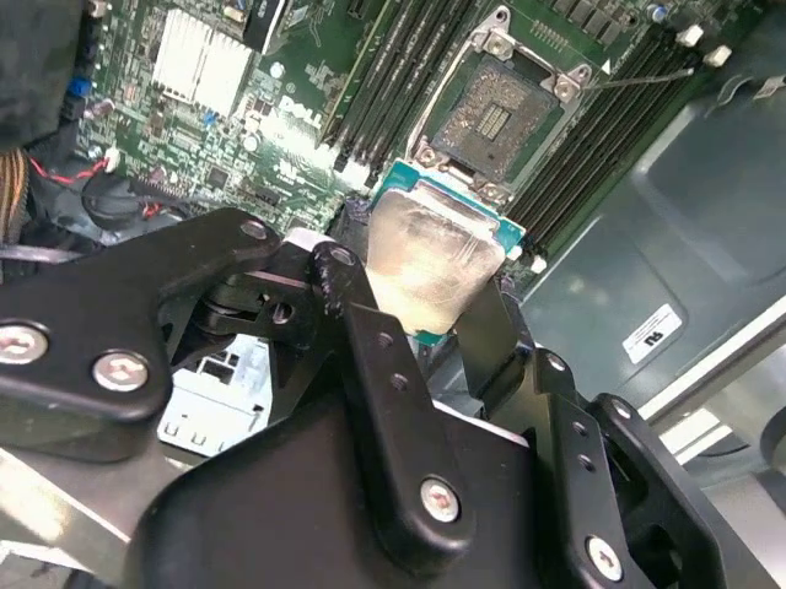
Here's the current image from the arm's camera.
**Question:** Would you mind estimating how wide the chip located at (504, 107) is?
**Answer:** roughly 1.8 inches

